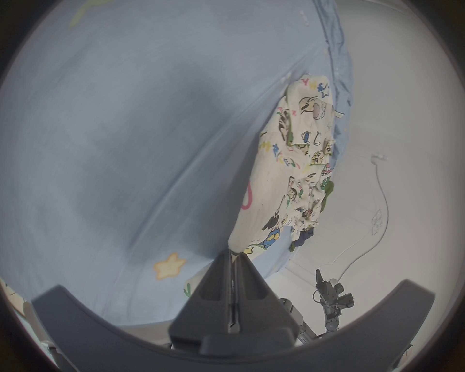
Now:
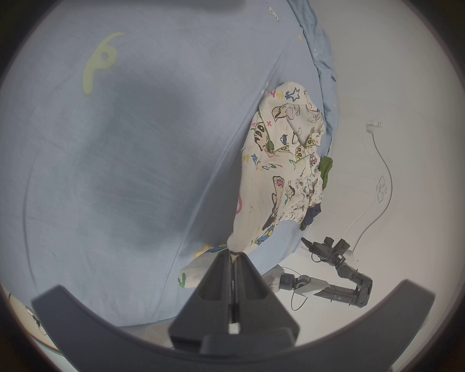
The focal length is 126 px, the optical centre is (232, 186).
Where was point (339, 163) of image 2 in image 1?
[339, 191]
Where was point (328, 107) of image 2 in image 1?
[339, 130]
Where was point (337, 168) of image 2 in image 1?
[336, 195]
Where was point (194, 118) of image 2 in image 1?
[189, 72]
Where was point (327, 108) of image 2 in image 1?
[337, 130]
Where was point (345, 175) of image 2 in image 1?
[343, 203]
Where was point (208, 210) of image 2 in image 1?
[181, 207]
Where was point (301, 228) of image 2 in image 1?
[290, 249]
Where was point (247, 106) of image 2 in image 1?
[261, 88]
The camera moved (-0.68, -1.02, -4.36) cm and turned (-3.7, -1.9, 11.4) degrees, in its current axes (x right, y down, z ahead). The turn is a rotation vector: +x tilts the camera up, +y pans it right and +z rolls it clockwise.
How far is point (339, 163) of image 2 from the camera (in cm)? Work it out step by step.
Same point in image 1: (339, 191)
Lens distortion: too large to triangulate
Depth by eye ≈ 91.1 cm
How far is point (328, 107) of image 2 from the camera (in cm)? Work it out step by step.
Same point in image 1: (339, 130)
Lens distortion: too large to triangulate
Depth by eye ≈ 54.4 cm
